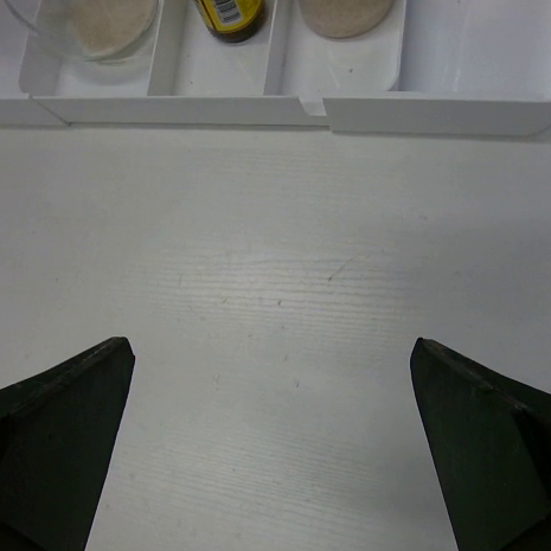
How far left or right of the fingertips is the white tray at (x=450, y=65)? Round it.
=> It's 0.11 m right.
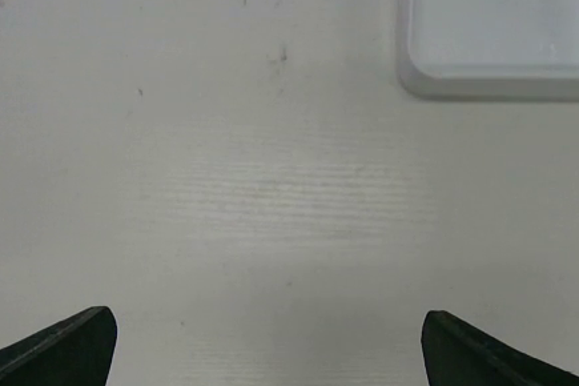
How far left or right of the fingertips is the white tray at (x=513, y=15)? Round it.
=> It's 0.14 m right.
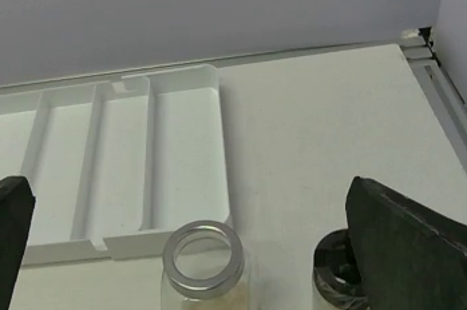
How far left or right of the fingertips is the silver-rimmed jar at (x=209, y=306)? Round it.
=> It's 0.02 m right.
